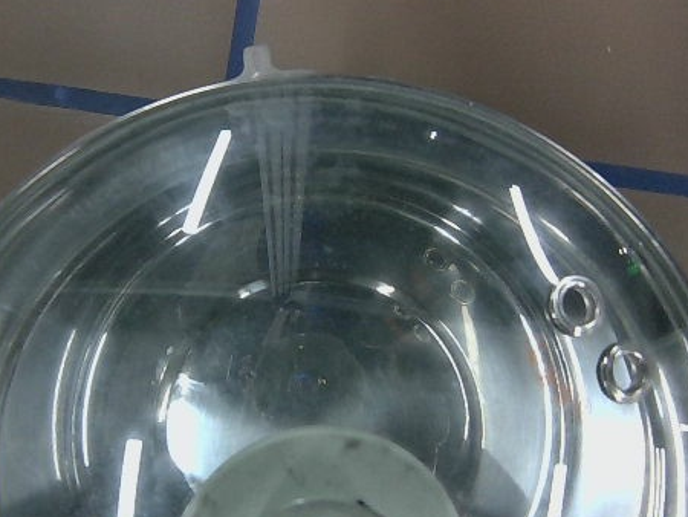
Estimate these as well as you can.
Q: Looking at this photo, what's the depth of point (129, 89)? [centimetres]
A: around 32.1 centimetres
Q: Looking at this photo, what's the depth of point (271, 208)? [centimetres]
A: around 21.4 centimetres
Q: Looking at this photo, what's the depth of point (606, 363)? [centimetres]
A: around 21.4 centimetres
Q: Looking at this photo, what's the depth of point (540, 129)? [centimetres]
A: around 33.2 centimetres
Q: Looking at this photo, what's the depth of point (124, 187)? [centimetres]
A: around 19.5 centimetres
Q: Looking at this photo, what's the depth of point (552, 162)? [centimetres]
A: around 19.8 centimetres
